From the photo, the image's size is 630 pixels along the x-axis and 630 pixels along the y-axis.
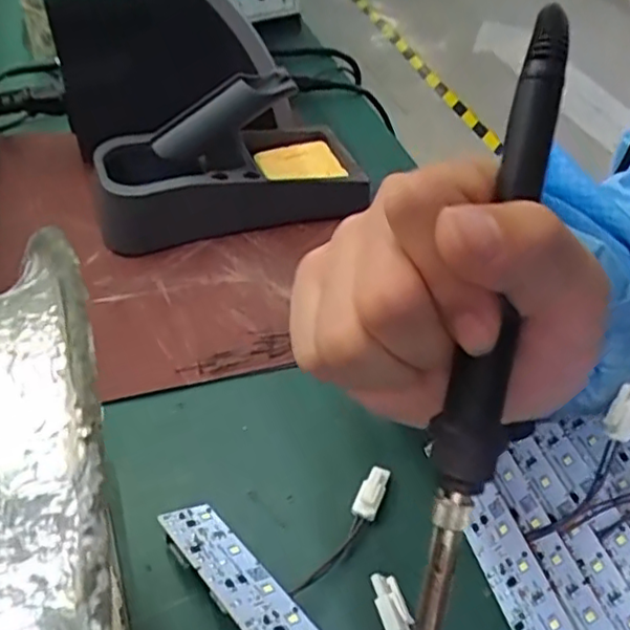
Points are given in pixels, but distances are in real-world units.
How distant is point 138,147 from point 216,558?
277 millimetres

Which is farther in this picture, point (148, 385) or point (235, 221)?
point (235, 221)

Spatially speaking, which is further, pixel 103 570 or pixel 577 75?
pixel 577 75

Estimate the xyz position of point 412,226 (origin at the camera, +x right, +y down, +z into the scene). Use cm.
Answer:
(2.5, -2.2, 17.2)

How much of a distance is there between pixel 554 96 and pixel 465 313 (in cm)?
6.5

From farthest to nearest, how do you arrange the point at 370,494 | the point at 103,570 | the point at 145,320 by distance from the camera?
1. the point at 145,320
2. the point at 370,494
3. the point at 103,570

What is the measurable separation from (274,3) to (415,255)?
1.778 ft

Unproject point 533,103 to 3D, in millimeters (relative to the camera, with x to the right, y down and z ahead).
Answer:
(60, -59, 188)

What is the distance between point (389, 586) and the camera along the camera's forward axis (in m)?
0.263

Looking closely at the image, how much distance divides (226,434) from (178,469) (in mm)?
28

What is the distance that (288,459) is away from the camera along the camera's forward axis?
1.040ft

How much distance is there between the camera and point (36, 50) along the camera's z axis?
43.4 centimetres

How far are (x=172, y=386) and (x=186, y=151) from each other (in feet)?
0.495

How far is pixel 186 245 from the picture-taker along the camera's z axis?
1.400ft

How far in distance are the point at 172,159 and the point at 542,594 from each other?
1.020 feet

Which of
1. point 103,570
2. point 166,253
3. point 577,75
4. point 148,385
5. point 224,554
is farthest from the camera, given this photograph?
point 577,75

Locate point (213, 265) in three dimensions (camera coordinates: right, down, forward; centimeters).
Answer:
(-6.2, -3.0, 41.9)

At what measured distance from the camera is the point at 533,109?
0.188 metres

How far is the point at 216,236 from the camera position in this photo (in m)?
0.434

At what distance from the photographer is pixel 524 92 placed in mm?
189

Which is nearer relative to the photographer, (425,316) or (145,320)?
(425,316)

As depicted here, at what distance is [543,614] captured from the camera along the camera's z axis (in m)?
0.249

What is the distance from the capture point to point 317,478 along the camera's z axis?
30.9cm
